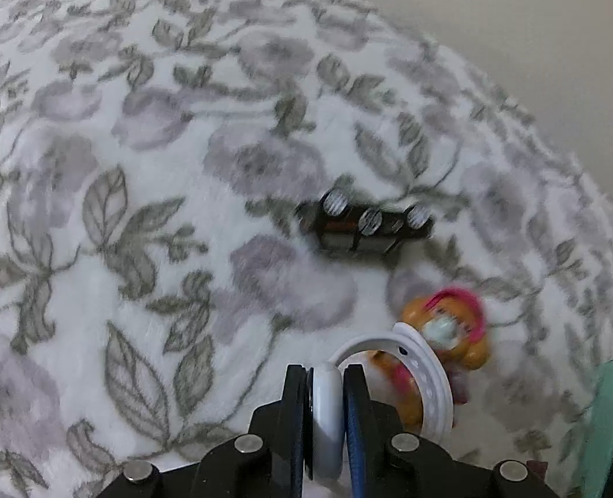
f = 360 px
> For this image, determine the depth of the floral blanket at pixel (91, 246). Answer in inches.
6.3 inches
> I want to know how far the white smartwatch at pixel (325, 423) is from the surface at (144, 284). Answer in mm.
111 millimetres
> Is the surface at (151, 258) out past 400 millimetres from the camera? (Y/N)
N
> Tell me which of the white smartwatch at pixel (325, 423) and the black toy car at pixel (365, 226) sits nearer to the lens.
the white smartwatch
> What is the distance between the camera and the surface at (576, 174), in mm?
297 millimetres
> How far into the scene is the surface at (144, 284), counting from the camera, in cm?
15.8 centimetres
